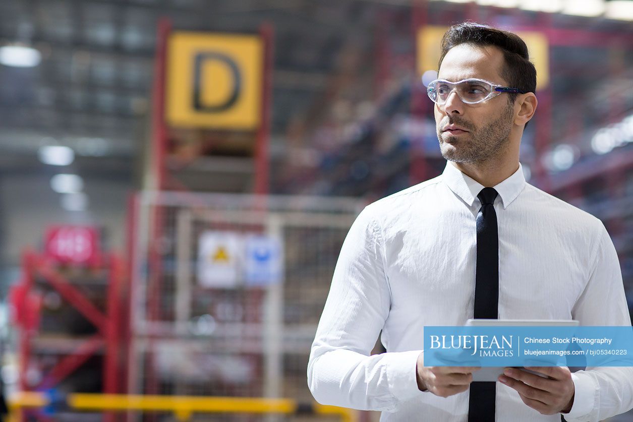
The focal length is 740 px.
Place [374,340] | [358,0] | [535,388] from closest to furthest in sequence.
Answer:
1. [535,388]
2. [374,340]
3. [358,0]

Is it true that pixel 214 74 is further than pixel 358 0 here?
No

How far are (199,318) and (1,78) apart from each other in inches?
496

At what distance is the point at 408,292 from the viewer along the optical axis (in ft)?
4.76

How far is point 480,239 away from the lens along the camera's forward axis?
145cm

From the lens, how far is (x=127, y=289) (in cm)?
814

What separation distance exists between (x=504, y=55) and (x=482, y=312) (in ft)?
1.68

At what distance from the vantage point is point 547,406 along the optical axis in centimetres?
128

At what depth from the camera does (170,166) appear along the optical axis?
8008 mm

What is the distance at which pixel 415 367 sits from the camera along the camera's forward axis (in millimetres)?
1298

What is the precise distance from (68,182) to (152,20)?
13.0m

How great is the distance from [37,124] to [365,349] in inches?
814

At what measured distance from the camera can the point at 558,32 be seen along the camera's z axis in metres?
8.75

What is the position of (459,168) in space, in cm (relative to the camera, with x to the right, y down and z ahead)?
(30, -9, 156)

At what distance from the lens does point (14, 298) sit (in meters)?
9.10

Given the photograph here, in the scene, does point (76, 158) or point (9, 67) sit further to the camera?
point (76, 158)

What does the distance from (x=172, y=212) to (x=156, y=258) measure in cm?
40

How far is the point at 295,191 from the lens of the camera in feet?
47.2

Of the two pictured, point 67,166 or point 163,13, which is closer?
point 163,13

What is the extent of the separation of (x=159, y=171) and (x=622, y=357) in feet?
21.1

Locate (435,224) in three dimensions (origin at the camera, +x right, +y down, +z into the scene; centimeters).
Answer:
(24, 3, 150)

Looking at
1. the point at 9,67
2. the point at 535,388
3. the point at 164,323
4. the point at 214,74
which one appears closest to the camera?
the point at 535,388

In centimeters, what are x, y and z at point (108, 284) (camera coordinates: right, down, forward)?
(-231, 81, 825)
